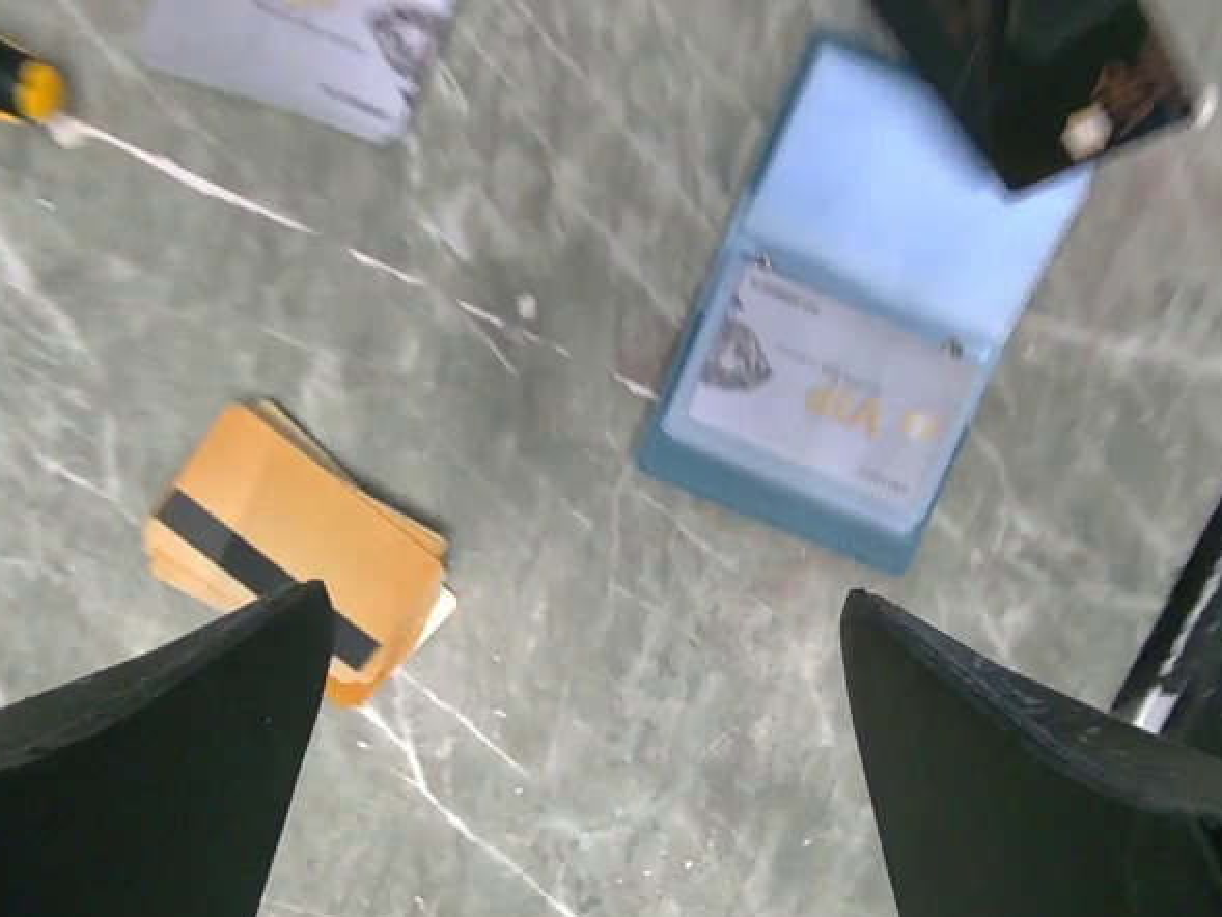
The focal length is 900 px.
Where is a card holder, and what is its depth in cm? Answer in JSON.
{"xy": [882, 260], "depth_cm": 29.8}
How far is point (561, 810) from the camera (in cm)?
32.4
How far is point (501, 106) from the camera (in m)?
0.298
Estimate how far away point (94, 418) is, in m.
0.302
